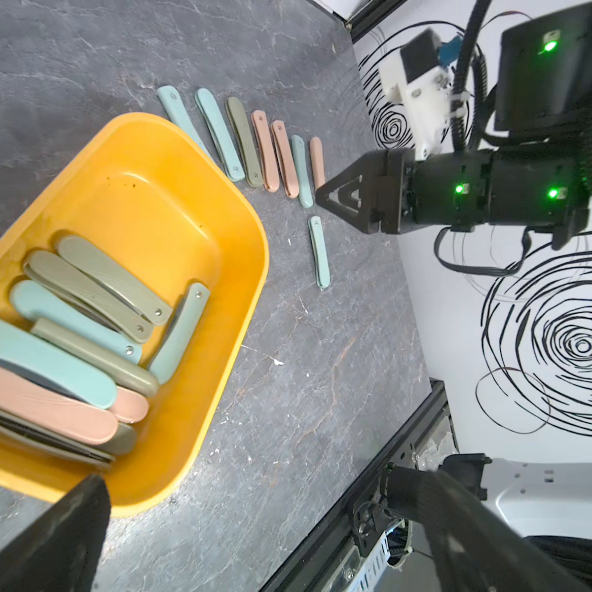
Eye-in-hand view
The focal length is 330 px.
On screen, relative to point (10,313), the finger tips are lower.
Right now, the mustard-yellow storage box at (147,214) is 263 mm from the gripper tips.
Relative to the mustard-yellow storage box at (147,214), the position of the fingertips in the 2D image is lower.
